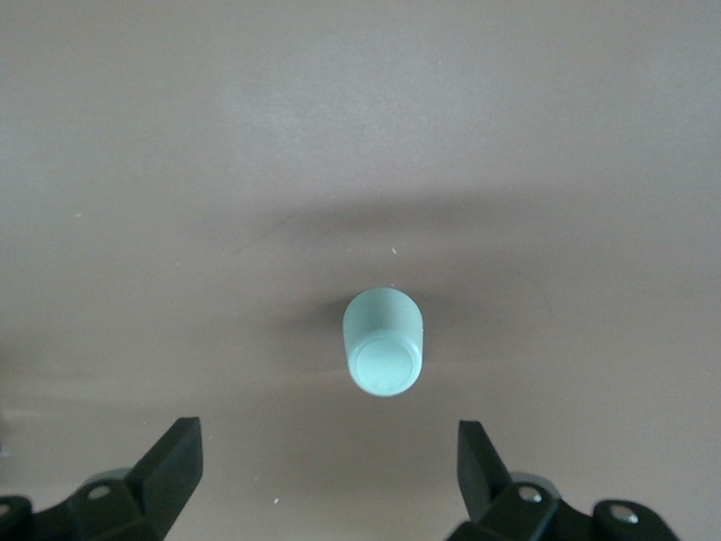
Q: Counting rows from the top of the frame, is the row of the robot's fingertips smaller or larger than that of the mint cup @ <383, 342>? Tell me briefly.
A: The row number is larger for the robot's fingertips.
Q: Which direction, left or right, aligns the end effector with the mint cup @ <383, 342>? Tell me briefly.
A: Should be right.
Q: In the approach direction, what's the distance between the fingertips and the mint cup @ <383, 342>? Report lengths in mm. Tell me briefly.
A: 158 mm more.
